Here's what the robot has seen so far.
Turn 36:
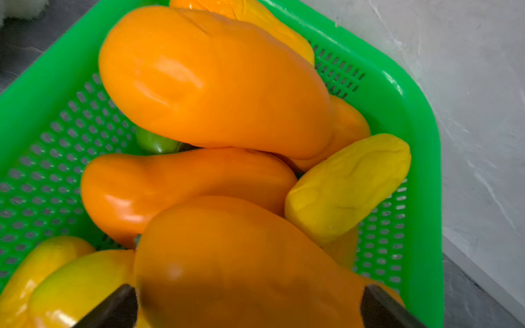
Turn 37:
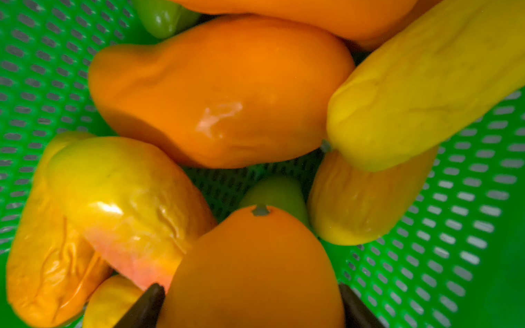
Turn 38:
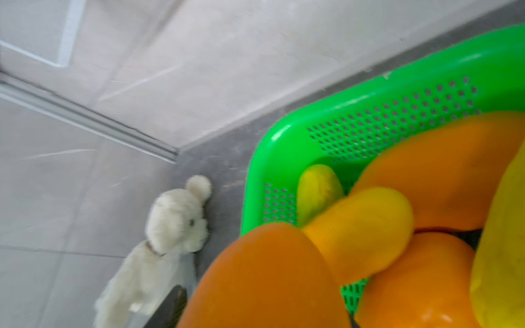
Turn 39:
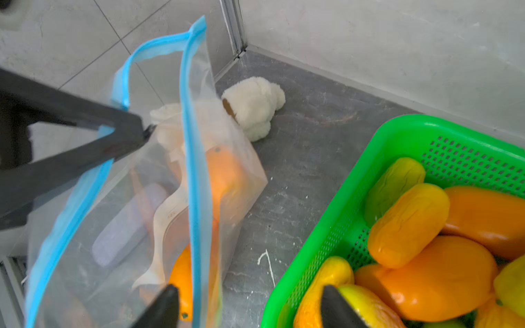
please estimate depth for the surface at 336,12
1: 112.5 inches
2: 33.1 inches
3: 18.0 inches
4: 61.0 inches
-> 3
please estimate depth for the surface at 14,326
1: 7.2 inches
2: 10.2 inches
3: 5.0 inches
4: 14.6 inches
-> 4
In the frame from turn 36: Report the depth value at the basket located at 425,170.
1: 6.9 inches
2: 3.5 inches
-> 1
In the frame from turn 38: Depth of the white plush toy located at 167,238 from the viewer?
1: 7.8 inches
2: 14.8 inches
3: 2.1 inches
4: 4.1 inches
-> 2
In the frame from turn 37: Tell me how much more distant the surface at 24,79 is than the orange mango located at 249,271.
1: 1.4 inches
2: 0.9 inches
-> 1
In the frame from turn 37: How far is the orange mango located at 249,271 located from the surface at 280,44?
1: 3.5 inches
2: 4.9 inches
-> 1
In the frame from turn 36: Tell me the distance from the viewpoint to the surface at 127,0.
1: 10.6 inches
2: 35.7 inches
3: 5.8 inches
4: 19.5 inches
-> 3
